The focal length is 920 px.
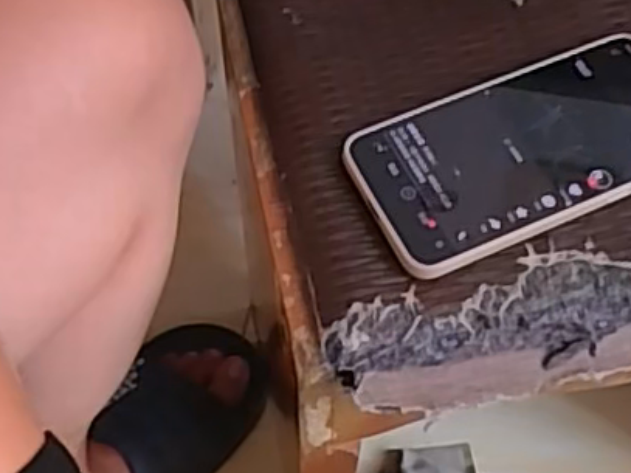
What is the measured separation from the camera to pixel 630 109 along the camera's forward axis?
1.427ft

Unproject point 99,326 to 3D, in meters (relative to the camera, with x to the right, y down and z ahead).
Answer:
(-0.101, 0.042, 0.435)

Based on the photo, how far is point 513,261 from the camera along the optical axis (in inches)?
16.14

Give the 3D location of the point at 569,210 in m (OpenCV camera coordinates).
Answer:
(0.113, -0.012, 0.411)

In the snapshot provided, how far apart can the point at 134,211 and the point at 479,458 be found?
19.46 inches

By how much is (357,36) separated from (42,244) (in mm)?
199

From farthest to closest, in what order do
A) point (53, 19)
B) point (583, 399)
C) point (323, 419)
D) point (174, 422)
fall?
point (583, 399), point (174, 422), point (323, 419), point (53, 19)

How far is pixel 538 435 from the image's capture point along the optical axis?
0.81 meters

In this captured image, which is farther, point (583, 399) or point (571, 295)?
point (583, 399)

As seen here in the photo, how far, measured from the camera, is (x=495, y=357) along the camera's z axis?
1.371 ft

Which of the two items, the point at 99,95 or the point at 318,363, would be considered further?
the point at 318,363

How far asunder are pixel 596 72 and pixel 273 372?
46.0cm

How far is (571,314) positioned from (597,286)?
0.02 m

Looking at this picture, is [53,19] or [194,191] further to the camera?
[194,191]

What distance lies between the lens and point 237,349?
81.7 cm

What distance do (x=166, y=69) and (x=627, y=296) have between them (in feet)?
0.73

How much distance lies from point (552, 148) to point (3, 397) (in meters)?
0.26

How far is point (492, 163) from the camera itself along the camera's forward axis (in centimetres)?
42.1

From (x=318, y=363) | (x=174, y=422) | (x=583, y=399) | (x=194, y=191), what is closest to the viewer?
(x=318, y=363)

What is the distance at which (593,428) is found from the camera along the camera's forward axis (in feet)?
2.69

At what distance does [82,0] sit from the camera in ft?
1.13

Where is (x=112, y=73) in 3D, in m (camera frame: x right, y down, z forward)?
(-0.078, -0.063, 0.351)

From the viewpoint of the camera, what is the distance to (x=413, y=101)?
17.25 inches
